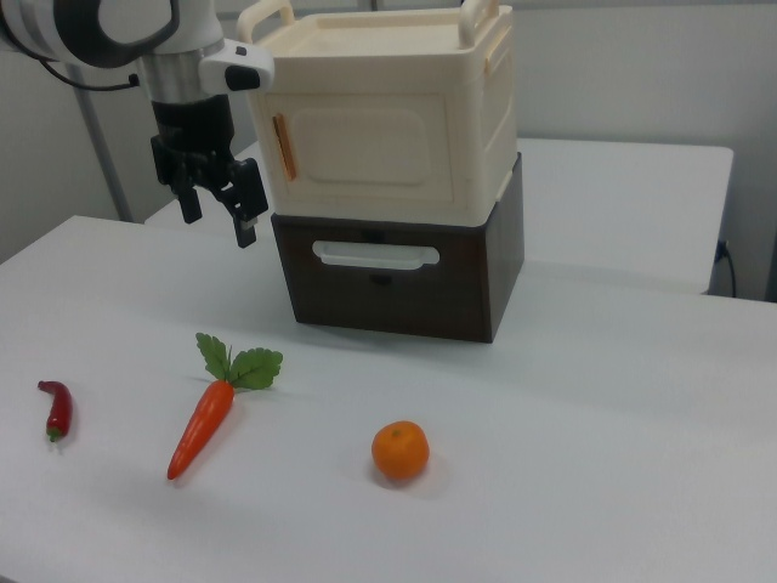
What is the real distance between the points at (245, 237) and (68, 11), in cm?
29.1
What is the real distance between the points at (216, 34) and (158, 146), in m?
0.164
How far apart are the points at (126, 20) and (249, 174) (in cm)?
19.6
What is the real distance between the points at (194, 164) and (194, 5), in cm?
17.2
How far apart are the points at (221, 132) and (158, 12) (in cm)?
14.8
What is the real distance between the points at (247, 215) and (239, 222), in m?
0.029
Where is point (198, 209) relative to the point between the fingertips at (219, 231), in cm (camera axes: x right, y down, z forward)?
-2.9, -2.7, 2.2
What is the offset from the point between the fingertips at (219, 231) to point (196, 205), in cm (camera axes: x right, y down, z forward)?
-3.1, -3.1, 1.7
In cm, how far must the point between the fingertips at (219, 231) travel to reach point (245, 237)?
5.7
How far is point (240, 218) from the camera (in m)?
0.784
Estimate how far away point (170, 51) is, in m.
0.679
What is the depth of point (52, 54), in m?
0.622
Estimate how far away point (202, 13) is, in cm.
67.8
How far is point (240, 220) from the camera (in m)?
0.788
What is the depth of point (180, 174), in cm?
79.9
